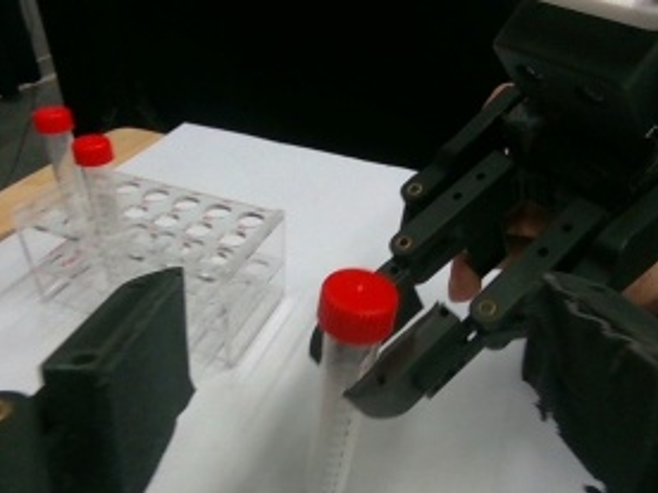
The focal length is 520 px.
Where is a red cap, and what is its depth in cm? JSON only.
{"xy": [356, 308], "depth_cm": 13.9}
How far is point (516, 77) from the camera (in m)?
0.16
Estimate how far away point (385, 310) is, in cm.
14.0
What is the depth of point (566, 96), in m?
0.15
